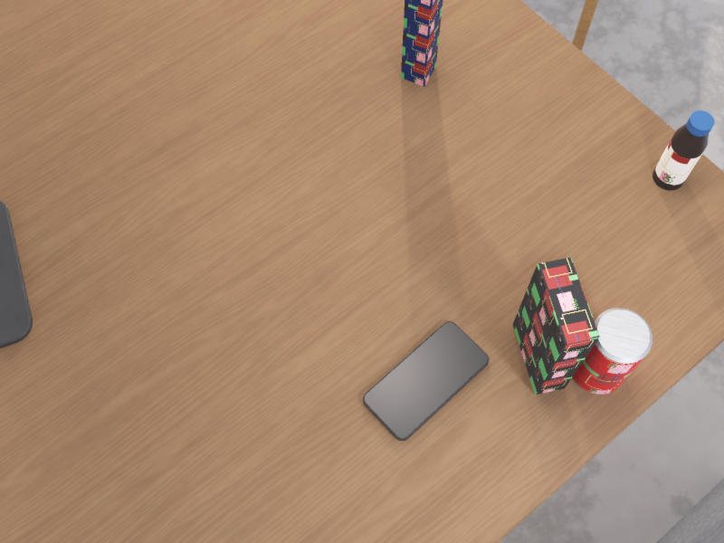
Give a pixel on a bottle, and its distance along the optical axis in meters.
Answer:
[683,151], 1.066 meters

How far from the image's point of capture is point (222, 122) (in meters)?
1.202

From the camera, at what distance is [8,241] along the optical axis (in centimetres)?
111.2

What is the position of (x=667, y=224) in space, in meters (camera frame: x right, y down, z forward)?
(0.410, -0.062, 1.123)

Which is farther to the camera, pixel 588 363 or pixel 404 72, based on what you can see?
pixel 404 72

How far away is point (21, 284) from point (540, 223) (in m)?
0.687

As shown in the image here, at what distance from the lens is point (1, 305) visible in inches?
42.19

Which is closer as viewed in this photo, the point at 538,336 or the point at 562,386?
the point at 538,336

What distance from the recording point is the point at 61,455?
3.273ft

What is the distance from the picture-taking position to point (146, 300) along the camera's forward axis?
1084 mm

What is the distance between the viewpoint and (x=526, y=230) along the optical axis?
112.2cm

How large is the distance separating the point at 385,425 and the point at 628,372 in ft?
0.943

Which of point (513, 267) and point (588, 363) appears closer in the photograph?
point (588, 363)

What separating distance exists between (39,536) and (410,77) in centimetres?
77.8

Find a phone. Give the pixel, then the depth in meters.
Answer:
(425, 380), 1.024 meters

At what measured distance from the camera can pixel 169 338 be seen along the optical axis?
3.480ft

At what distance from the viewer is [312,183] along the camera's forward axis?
1.157 meters

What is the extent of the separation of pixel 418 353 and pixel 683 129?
1.435 feet

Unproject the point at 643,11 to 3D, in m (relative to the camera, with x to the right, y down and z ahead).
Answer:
(0.754, -0.696, 2.242)
